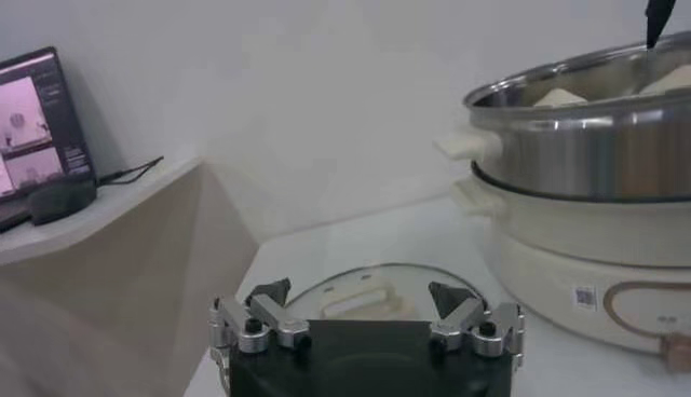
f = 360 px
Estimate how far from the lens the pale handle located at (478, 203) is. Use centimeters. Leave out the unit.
35.0
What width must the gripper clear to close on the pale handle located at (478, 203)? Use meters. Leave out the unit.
0.032
